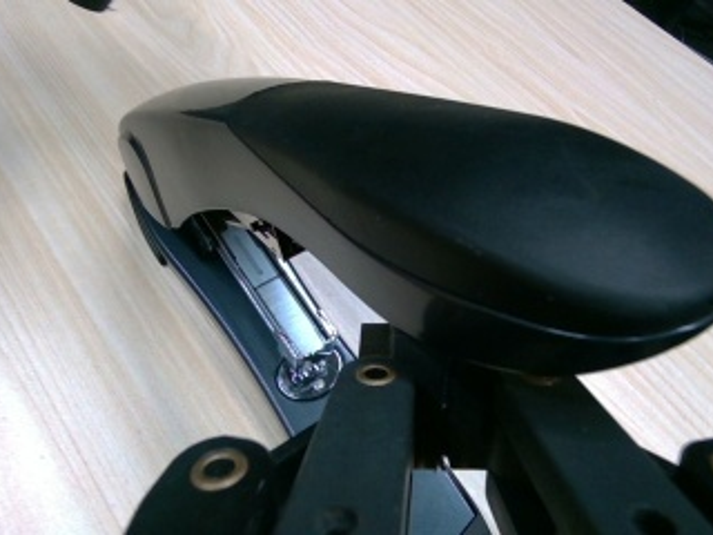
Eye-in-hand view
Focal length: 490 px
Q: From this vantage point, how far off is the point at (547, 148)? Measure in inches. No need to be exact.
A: 3 inches
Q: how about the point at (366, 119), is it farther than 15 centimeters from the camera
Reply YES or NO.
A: NO
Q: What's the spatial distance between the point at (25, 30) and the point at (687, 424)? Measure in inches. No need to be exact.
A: 17 inches
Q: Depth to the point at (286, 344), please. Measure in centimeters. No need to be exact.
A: 18 centimeters
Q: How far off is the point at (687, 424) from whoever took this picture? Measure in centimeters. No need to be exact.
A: 23 centimeters
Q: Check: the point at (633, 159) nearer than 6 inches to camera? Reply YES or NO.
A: YES
